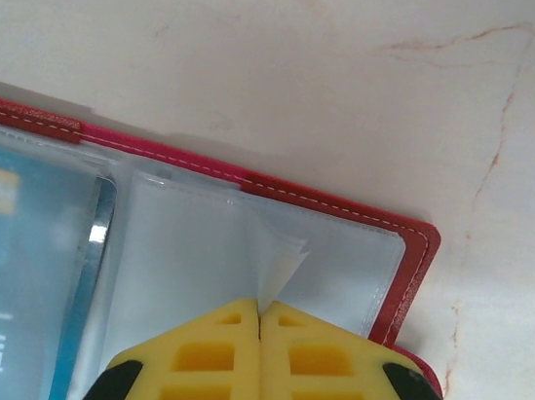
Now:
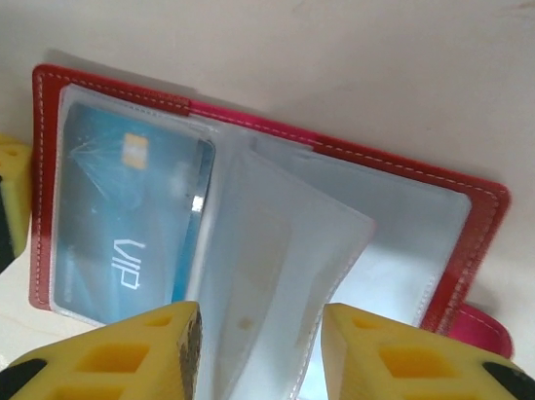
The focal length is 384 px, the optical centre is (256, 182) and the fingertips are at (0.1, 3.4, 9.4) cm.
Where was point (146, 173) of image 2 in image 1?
[16, 221]
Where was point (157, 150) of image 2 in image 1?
[33, 189]
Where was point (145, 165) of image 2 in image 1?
[15, 210]
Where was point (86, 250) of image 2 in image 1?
out of view
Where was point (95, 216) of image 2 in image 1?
out of view
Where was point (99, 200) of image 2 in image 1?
out of view
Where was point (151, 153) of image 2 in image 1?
[24, 193]
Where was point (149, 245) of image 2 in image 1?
[19, 315]
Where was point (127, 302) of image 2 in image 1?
out of view
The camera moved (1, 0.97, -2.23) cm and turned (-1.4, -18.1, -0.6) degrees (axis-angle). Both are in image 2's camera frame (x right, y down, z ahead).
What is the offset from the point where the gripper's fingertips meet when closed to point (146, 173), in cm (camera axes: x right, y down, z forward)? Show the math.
Match in image 1: (16, 221)
Lens distortion: small
With the camera's turn undone = (16, 221) rotated by (1.4, 18.1, 0.6) degrees = (161, 206)
Shift in y = 206 - 173 = 33 px
Pixels from centre = 206 - 182 = 24 px
Depth = (focal length · move down - pixels from centre · move ahead) / shift = (384 · 0.97 - 24 · (-2.23)) / 33 = (372.48 - (-53.52)) / 33 = 426 / 33 = 12.9 cm
Right of the camera = (x - centre x) · depth / focal length = (146 - 256) · 12.9 / 384 = -3.7 cm
Down from the camera = (y - centre y) · depth / focal length = (173 - 182) · 12.9 / 384 = -0.3 cm
From the fingertips = (right, down, depth) - fingertips = (-3.7, -0.3, 12.9) - (0.1, 3.4, 9.4) = (-3.8, -3.7, 3.5) cm
Between the fingers? no
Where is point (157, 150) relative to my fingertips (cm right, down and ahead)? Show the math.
Match in image 1: (33, 189)
Lens distortion: small
With the camera's turn undone = (33, 189) rotated by (1.4, 18.1, 0.6) degrees = (174, 178)
Shift in y = 178 - 150 = 28 px
Pixels from centre = 178 - 182 = -4 px
Depth = (focal length · move down - pixels from centre · move ahead) / shift = (384 · 0.97 - (-4) · (-2.23)) / 28 = (372.48 - 8.92) / 28 = 363.56 / 28 = 13.0 cm
Right of the camera = (x - centre x) · depth / focal length = (157 - 256) · 13.0 / 384 = -3.4 cm
Down from the camera = (y - centre y) · depth / focal length = (150 - 182) · 13.0 / 384 = -1.1 cm
From the fingertips = (right, down, depth) - fingertips = (-3.4, -1.1, 13.0) - (0.1, 3.4, 9.4) = (-3.5, -4.5, 3.6) cm
Between the fingers? no
